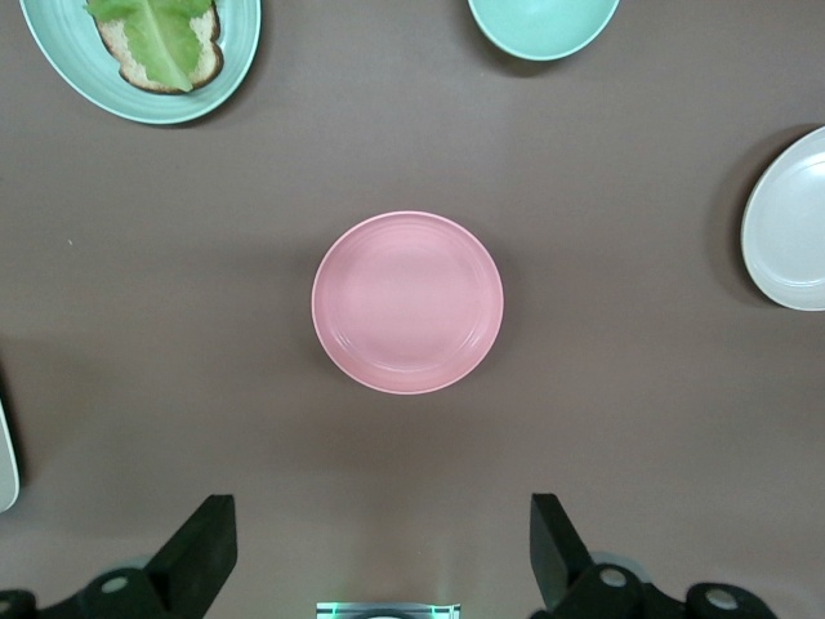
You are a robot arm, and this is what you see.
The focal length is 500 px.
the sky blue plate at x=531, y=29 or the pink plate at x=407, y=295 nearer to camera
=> the sky blue plate
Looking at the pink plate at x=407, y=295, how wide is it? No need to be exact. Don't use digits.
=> one hundred ninety-eight millimetres
